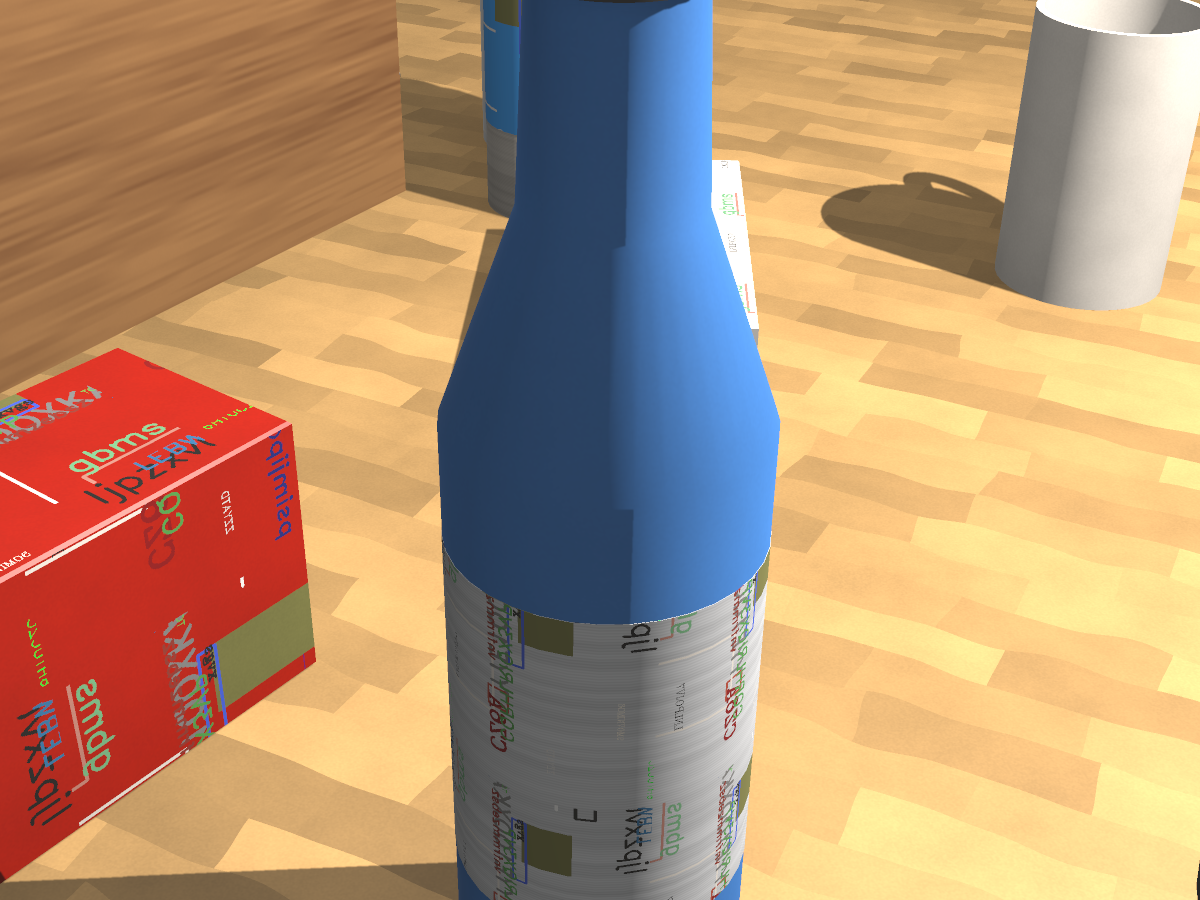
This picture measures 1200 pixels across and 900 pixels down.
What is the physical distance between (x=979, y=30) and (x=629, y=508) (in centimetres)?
80.1

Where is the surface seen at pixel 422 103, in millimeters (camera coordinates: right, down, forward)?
(-95, -185, 833)

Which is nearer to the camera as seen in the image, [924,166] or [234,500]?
[234,500]

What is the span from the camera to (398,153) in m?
0.715

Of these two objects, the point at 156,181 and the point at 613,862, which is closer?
the point at 613,862

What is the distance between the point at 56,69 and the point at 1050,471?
1.200 ft

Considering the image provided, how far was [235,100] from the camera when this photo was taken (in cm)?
61.6

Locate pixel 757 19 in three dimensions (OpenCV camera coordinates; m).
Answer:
(0.099, -0.271, 0.980)

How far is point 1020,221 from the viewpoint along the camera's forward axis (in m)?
0.631

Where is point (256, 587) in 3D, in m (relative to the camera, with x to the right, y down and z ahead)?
(-0.088, 0.035, 0.399)

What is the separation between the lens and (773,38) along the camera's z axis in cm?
94.5

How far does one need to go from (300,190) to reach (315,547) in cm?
23.7

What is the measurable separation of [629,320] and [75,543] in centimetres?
16.4

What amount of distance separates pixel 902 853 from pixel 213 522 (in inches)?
7.24

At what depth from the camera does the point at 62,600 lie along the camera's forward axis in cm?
34.7

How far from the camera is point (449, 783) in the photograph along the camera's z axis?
15.38 inches

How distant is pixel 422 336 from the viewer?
600 millimetres

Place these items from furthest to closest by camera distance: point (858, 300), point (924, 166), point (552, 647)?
1. point (924, 166)
2. point (858, 300)
3. point (552, 647)

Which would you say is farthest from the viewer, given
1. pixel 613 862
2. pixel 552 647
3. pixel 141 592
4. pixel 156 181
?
pixel 156 181

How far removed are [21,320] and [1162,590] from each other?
1.296 feet

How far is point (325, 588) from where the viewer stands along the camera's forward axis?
0.460m

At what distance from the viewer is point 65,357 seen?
57.9cm

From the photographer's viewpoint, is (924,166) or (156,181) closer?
(156,181)
